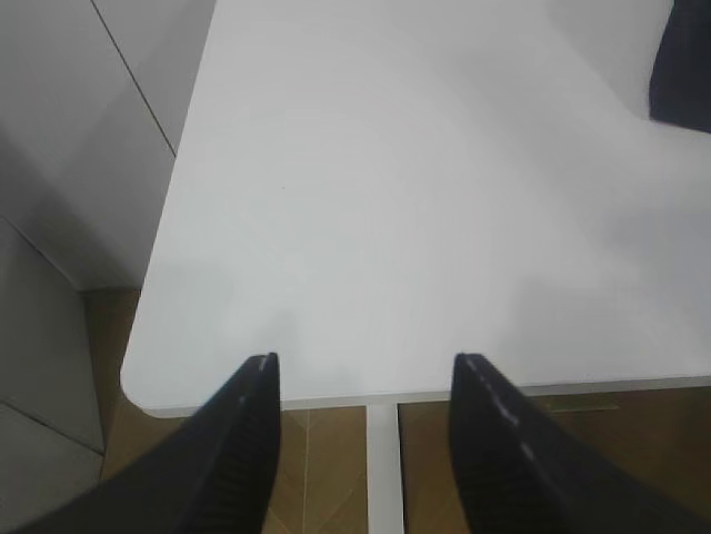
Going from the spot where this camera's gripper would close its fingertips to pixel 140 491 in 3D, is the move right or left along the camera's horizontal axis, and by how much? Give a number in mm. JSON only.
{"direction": "left", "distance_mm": 30}

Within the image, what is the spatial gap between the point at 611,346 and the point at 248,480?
22.7 cm

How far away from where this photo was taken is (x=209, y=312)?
302mm

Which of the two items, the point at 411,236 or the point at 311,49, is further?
the point at 311,49

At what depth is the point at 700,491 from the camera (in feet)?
3.077

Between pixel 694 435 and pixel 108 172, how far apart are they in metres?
1.106

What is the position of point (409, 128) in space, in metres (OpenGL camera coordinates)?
(0.037, 0.083, -0.376)

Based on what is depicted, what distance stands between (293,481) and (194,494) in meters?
0.936

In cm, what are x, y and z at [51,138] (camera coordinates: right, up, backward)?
(-44.2, 16.1, -80.3)

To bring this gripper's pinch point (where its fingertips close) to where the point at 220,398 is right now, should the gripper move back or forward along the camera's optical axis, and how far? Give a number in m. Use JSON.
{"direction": "back", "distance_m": 0.025}

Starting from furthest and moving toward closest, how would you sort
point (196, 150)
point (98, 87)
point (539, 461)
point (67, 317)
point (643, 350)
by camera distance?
point (67, 317)
point (98, 87)
point (196, 150)
point (643, 350)
point (539, 461)

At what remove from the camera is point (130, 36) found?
26.68 inches

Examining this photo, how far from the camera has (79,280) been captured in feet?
3.756

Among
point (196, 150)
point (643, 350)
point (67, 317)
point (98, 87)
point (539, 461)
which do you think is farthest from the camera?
point (67, 317)

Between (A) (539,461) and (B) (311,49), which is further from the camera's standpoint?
(B) (311,49)

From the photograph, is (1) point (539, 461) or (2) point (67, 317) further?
(2) point (67, 317)

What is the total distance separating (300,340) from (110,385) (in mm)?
1027

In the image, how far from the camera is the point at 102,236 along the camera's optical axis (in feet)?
3.376

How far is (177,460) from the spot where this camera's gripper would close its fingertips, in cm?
5.1

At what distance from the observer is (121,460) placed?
106.8 centimetres

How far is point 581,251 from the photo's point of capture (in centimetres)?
30.3

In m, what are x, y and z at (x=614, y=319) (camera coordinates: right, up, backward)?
(0.131, -0.036, -0.277)

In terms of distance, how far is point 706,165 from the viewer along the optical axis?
0.334 meters

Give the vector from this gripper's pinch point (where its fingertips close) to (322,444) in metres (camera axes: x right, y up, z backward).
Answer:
(-0.060, -0.305, -0.837)

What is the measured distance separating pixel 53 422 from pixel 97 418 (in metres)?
0.163

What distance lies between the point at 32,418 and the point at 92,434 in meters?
0.195

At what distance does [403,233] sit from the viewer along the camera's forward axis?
0.321 m
